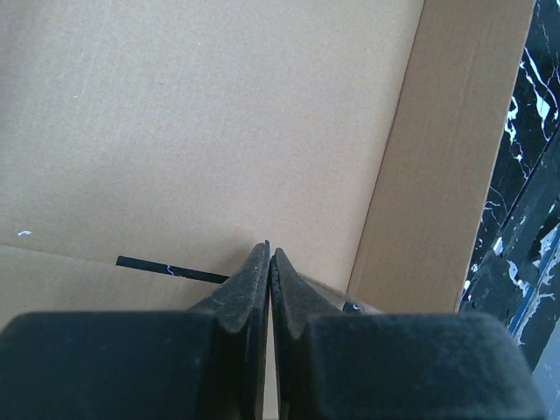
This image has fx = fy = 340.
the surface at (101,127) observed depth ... 5 in
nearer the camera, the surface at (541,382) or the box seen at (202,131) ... The box seen at (202,131)
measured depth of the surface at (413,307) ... 6 in
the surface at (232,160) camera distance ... 6 in
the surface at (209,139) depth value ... 6 in
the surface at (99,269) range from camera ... 5 in
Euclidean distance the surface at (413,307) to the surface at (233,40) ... 6 in
